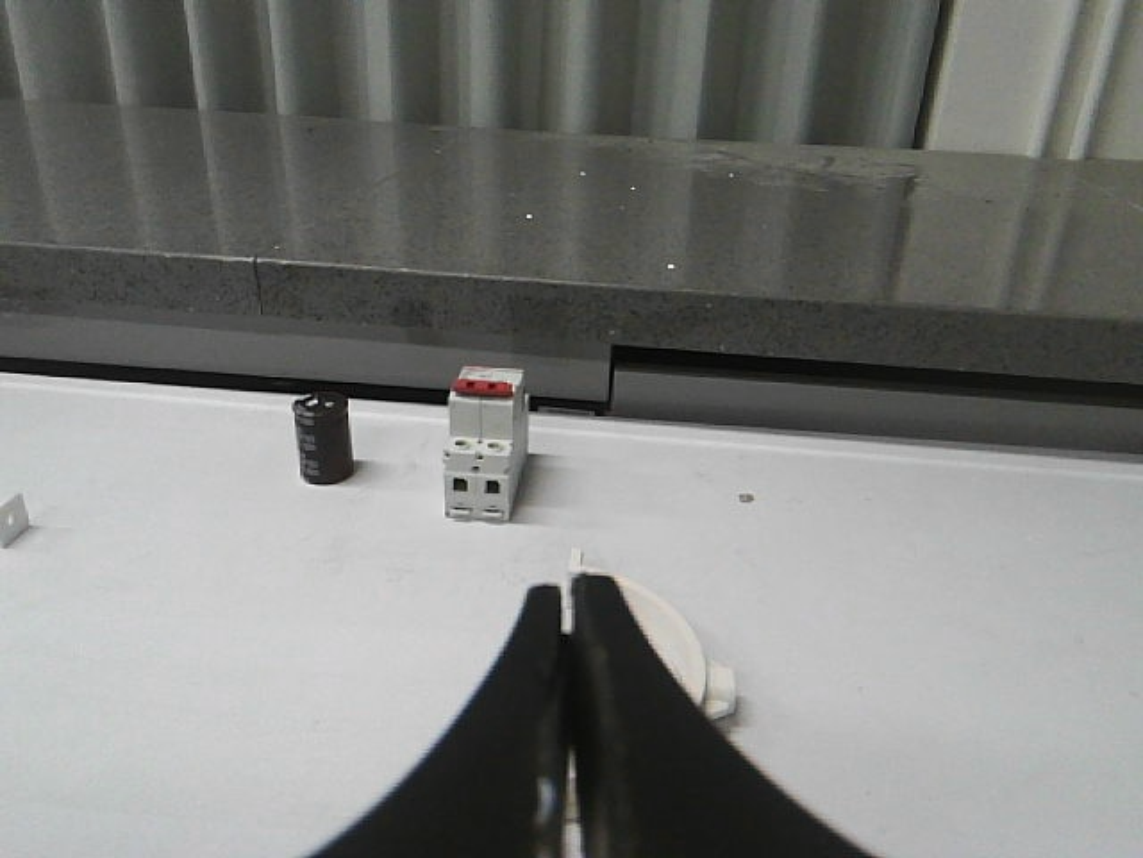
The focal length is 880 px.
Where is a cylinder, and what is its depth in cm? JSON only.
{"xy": [318, 412], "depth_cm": 49.3}
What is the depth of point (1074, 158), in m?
1.08
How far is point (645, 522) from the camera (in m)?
0.49
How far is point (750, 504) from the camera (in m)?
0.51
